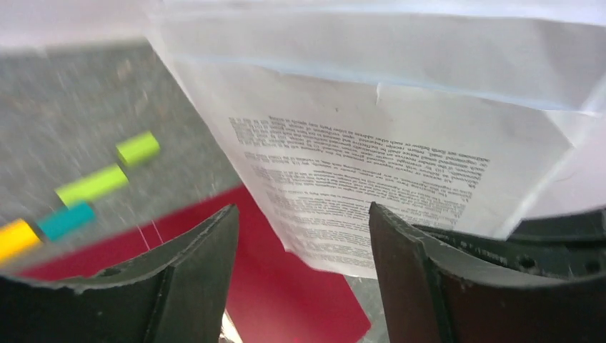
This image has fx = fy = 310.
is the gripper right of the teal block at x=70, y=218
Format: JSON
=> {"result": true}
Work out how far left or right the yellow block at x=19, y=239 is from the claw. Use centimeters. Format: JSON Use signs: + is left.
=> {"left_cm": 31.2}
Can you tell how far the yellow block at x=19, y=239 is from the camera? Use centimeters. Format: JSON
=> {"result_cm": 33.4}
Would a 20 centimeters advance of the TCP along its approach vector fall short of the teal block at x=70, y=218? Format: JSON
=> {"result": false}
